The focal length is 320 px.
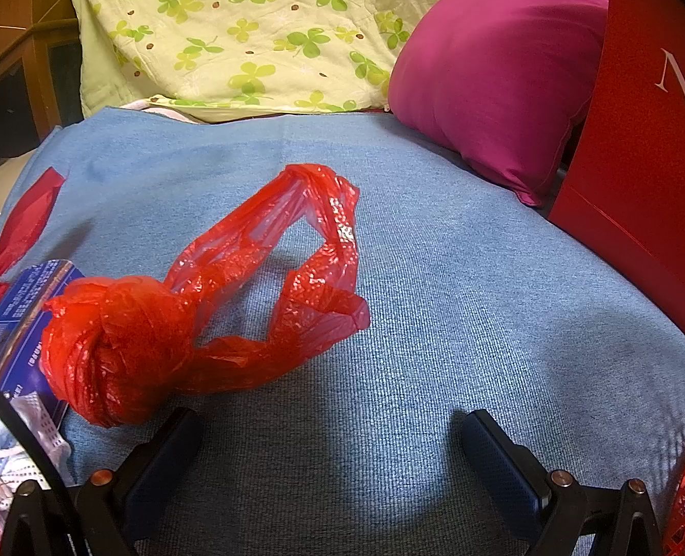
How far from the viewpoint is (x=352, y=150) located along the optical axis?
315mm

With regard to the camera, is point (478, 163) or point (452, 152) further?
point (452, 152)

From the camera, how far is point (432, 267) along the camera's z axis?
0.169m

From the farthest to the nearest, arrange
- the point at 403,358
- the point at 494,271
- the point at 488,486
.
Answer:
1. the point at 494,271
2. the point at 403,358
3. the point at 488,486

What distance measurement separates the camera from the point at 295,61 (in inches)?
23.24

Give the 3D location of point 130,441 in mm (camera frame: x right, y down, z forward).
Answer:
(-83, 62, 90)

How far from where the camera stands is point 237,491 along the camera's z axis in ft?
0.271

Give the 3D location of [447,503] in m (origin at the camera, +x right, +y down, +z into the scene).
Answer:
(0.037, 0.074, 0.081)

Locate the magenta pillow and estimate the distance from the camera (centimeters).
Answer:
(493,70), 21.6 centimeters

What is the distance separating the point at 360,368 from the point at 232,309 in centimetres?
6.5

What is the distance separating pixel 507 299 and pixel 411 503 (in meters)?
0.115

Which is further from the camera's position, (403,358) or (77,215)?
(77,215)

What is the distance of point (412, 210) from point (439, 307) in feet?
0.305

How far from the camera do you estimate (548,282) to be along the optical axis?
16.6 cm

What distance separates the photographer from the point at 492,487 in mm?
72

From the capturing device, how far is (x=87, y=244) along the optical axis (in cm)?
20.1

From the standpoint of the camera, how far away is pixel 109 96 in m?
0.631

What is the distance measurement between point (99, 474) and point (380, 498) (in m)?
0.086
